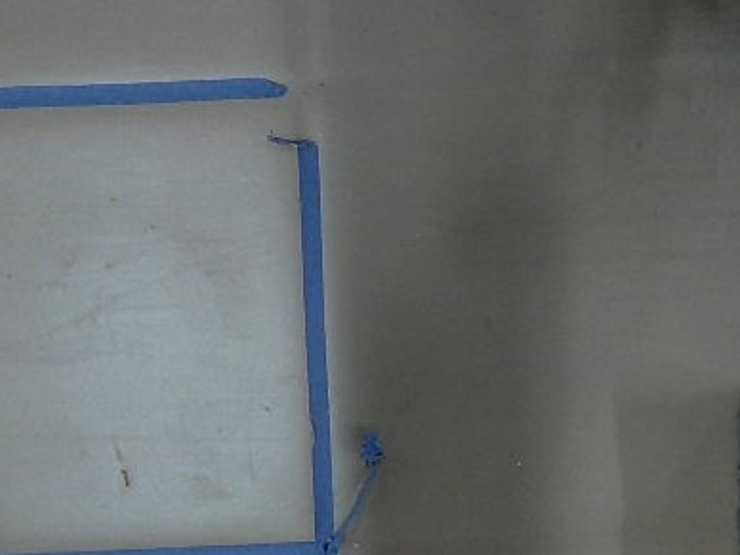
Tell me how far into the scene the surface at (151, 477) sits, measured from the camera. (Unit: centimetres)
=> 45.9 centimeters.
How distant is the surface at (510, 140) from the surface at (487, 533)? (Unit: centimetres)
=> 20.5 centimeters.
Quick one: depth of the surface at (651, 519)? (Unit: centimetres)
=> 46.8 centimeters.
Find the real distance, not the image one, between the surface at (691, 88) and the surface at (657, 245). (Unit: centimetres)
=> 7.7 centimeters.
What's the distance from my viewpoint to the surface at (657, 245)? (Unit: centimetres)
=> 44.4 centimeters.
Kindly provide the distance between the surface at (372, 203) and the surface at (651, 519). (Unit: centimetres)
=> 22.3 centimeters.
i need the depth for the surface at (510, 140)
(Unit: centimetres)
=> 43.5 centimeters.
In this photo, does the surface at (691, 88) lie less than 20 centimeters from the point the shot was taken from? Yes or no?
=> No.
